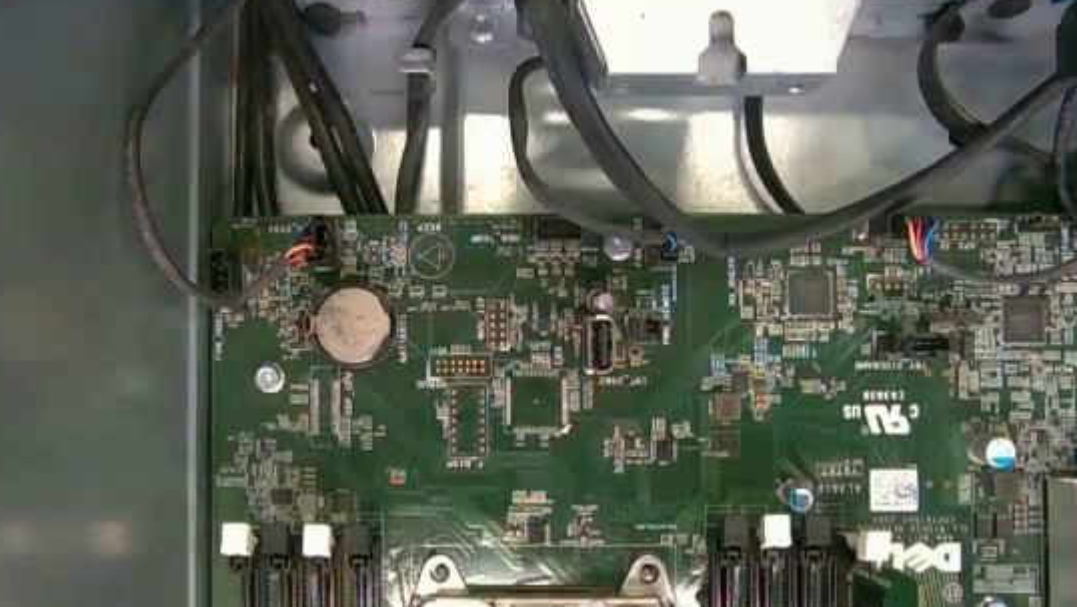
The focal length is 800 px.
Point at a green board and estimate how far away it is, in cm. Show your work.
Location: (833, 369)
Opposite edges: (210, 483), (1042, 510)
Span in the image = sqrt((1042 - 210)^2 + (510 - 483)^2) = 832 px
Actual span: about 22.5 cm
Depth = focal length * actual span / span in the image = 800 * 22.5 / 832 = 21.6 cm
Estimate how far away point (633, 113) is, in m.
0.23
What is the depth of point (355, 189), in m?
0.23
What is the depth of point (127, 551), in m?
0.18
